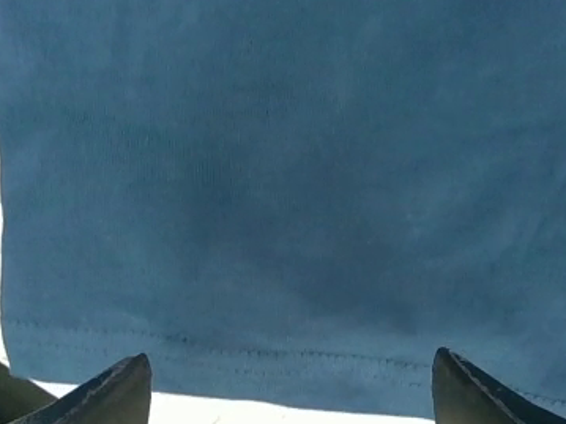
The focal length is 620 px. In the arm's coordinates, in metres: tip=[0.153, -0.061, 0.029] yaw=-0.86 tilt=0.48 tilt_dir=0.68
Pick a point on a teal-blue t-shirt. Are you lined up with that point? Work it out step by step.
Teal-blue t-shirt: pixel (314, 150)
Going straight down, the gripper lands at: (286, 331)
Offset right in the image ≈ 0.007 m
Offset up in the image ≈ 0.049 m
Image right, in the arm's axes = (cos(yaw), sin(yaw)) = (cos(-0.86), sin(-0.86)) = (0.652, -0.758)
Image up, in the arm's axes = (-sin(yaw), cos(yaw)) = (0.758, 0.652)
Move = offset right * image right + offset up * image up = 0.007 * (0.652, -0.758) + 0.049 * (0.758, 0.652) = (0.042, 0.027) m
New position = tip + move = (0.153, -0.061) + (0.042, 0.027) = (0.195, -0.034) m
Distance to move = sqrt(0.042^2 + 0.027^2) = 0.050 m
Lined up (within 0.02 m)? 0.050 >= 0.02, so no
